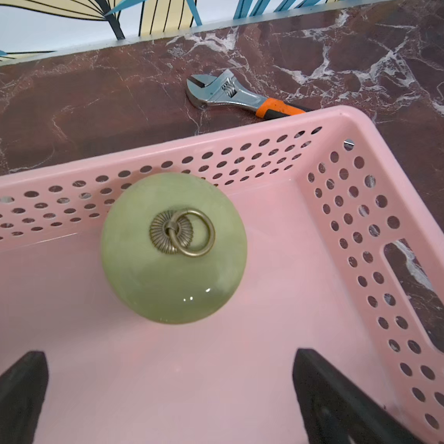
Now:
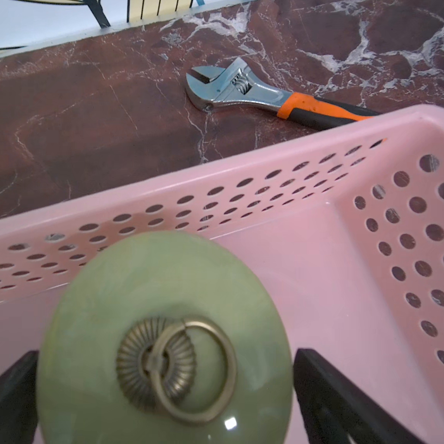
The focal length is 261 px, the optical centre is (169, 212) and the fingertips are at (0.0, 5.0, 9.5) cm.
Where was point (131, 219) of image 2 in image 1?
[152, 171]
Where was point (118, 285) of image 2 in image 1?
[148, 196]
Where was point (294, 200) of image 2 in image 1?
[264, 173]
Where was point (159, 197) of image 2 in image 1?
[170, 155]
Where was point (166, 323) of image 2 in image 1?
[176, 211]
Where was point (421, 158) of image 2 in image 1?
[344, 141]
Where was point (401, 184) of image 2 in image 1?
[334, 160]
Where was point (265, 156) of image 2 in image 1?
[238, 132]
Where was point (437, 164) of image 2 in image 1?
[353, 145]
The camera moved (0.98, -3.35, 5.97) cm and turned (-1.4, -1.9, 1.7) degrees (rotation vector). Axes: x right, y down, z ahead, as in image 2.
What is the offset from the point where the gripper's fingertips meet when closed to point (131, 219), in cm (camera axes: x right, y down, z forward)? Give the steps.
Match in image 1: (152, 171)
Lens distortion: small
Corrected for the turn = (152, 171) rotated by (1.4, 1.9, -1.7) degrees = (159, 165)
Parallax in y = 165 − 219 = -54 px
Pixels from centre = 165 − 212 = -47 px
Depth = (focal length × move down − pixels from centre × move ahead) ÷ parallax = (261 × (-3.35) − (-47) × 5.97) ÷ (-54) = (-874.35 − (-280.59)) ÷ (-54) = -593.76 ÷ (-54) = 11.0 cm
Right of the camera = (x − centre x) × depth ÷ focal length = (131 − 169) × 11.0 ÷ 261 = -1.6 cm
Down from the camera = (y − centre y) × depth ÷ focal length = (219 − 212) × 11.0 ÷ 261 = 0.3 cm
Offset = (right, down, depth) − fingertips = (-1.6, 0.3, 11.0) − (0.0, 5.0, 9.5) = (-1.6, -4.7, 1.5) cm
If I closed now, would that point be between the fingertips? no
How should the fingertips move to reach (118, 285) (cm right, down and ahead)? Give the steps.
Match in image 1: (148, 196)
Lens distortion: small
Corrected for the turn = (148, 196) rotated by (1.4, 1.9, -1.7) degrees = (156, 190)
Parallax in y = 190 − 285 = -95 px
Pixels from centre = 190 − 212 = -22 px
Depth = (focal length × move down − pixels from centre × move ahead) ÷ parallax = (261 × (-3.35) − (-22) × 5.97) ÷ (-95) = (-874.35 − (-131.34)) ÷ (-95) = -743.01 ÷ (-95) = 7.8 cm
Right of the camera ≈ -1.5 cm
Down from the camera ≈ 2.0 cm
Offset = (right, down, depth) − fingertips = (-1.5, 2.0, 7.8) − (0.0, 5.0, 9.5) = (-1.5, -3.0, -1.7) cm
If I closed now, would that point be between the fingertips? no
